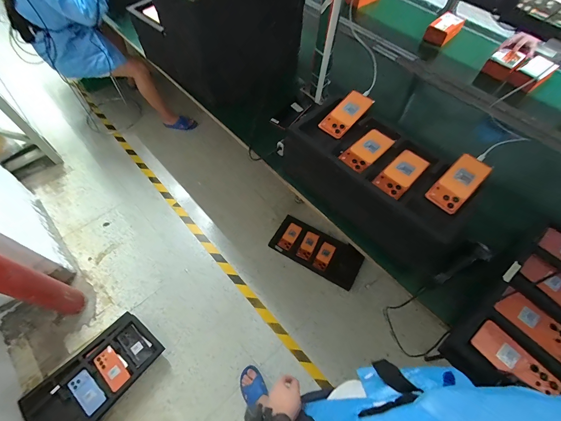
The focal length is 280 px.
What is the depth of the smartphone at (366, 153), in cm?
76.5
